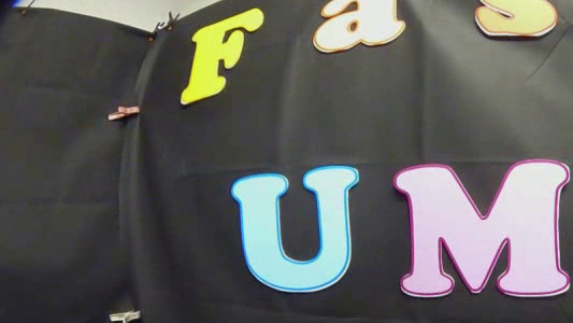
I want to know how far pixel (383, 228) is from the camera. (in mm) 717 millimetres.
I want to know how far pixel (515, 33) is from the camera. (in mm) 655 millimetres.
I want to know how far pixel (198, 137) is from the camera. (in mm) 1043 millimetres.
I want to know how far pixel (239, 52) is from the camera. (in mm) 1031 millimetres.
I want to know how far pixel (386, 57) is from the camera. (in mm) 796 millimetres.
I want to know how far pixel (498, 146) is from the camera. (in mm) 625 millimetres.
